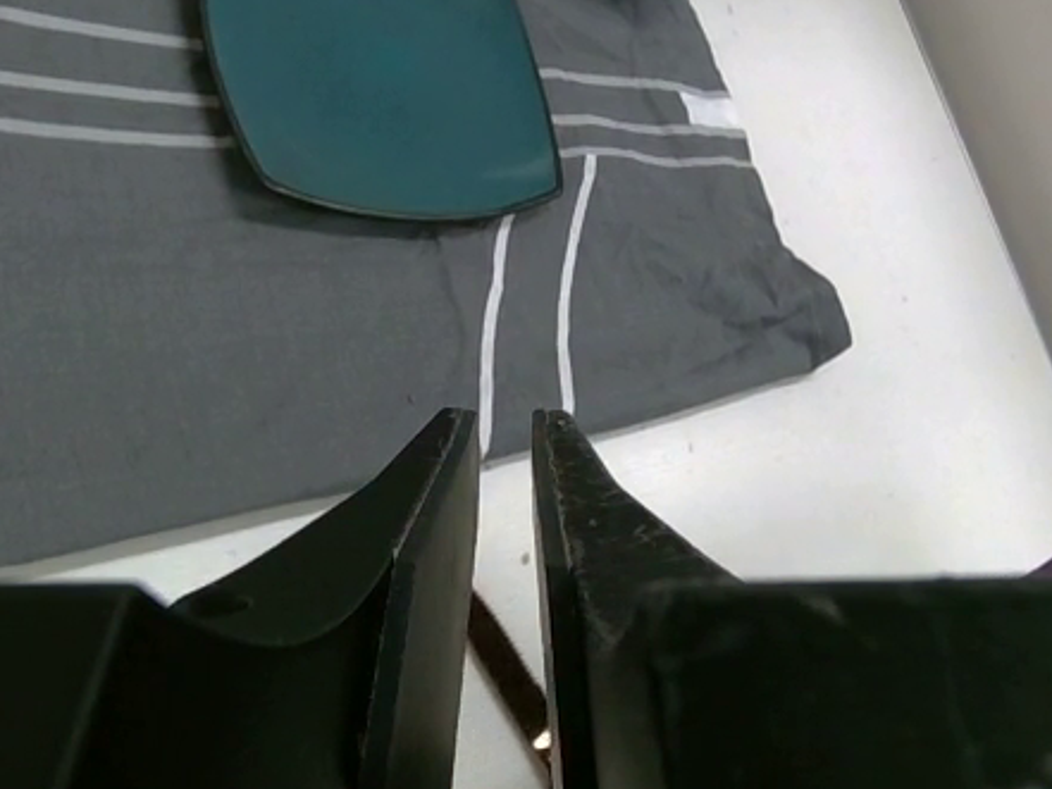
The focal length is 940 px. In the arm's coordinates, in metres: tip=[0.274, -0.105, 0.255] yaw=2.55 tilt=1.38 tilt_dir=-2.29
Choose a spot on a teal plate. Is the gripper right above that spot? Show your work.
Teal plate: pixel (368, 46)
Spot straight below the gripper: (160, 619)
Error right in the picture ≈ 0.051 m
Error up in the picture ≈ 0.274 m
Picture right, in the arm's axes = (cos(yaw), sin(yaw)) = (cos(2.55), sin(2.55)) = (-0.830, 0.558)
Picture up, in the arm's axes = (-sin(yaw), cos(yaw)) = (-0.558, -0.830)
Move = error right × picture right + error up × picture up = 0.051 × (-0.830, 0.558) + 0.274 × (-0.558, -0.830) = (-0.195, -0.199) m
Target = tip + move = (0.274, -0.105) + (-0.195, -0.199) = (0.079, -0.304) m
Distance to move = √((-0.195)² + (-0.199)²) = 0.279 m
Lined up (within 0.02 m)? 0.279 ≥ 0.02, so no
